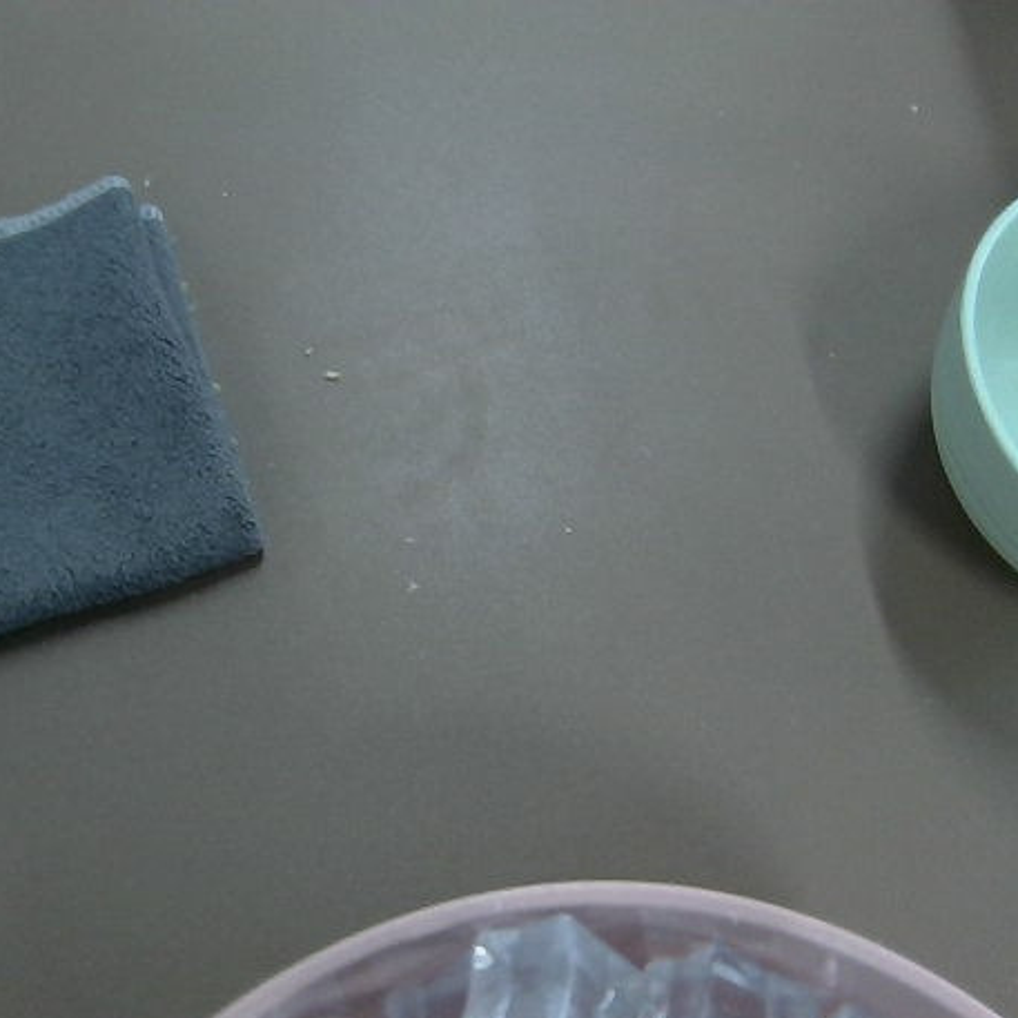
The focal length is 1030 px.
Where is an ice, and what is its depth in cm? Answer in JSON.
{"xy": [553, 996], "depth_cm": 16.8}
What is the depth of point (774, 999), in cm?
16.7
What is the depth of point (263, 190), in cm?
32.1
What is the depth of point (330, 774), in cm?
25.7
